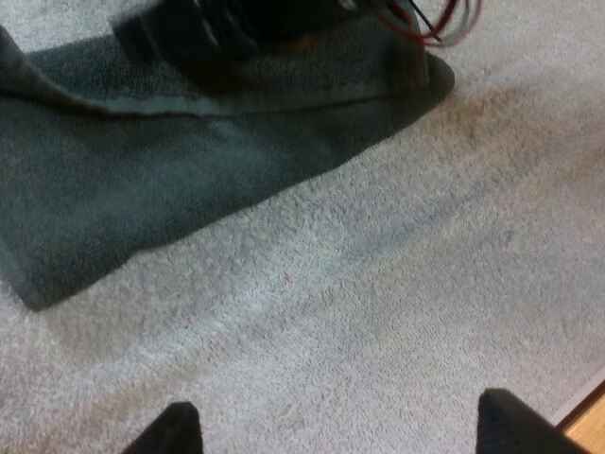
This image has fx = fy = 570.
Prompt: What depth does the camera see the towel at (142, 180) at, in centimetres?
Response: 29.7 centimetres

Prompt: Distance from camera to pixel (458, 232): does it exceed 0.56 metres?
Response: Nope

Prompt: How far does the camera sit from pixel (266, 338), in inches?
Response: 11.8 inches

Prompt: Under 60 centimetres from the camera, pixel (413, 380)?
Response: Yep

